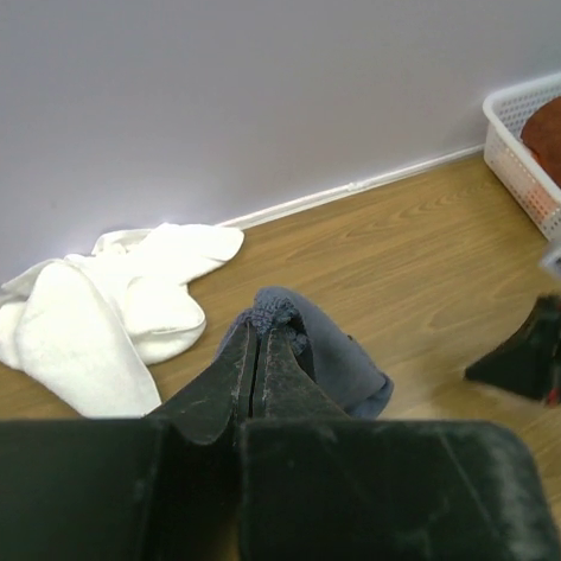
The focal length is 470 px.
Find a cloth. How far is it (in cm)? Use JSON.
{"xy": [82, 323], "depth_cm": 54.4}
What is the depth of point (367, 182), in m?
0.73
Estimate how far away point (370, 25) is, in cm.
49.7
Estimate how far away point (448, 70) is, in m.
0.60
